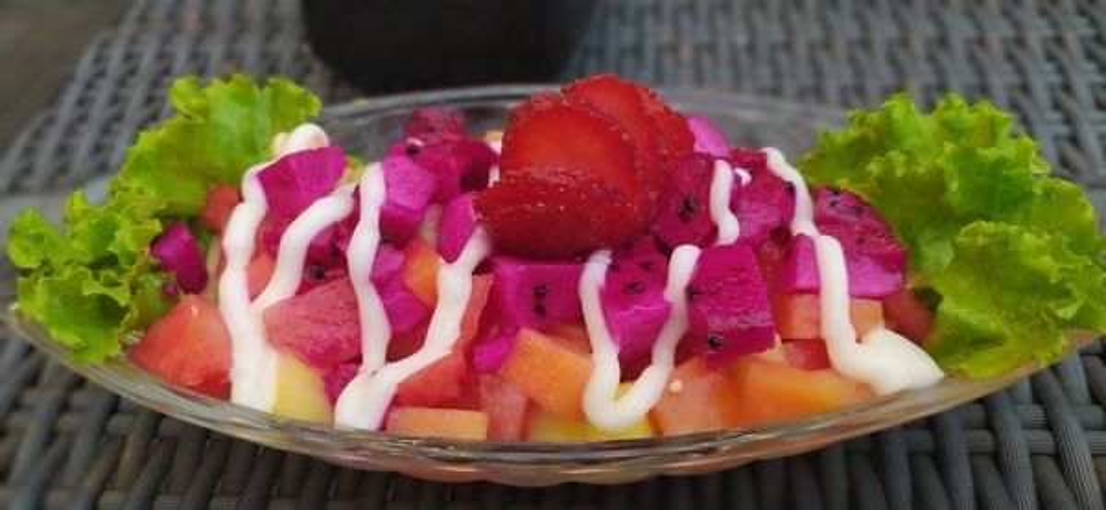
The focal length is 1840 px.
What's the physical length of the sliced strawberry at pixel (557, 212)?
It's about 0.033 metres long.

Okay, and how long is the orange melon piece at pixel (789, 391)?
I'd guess 0.026 metres.

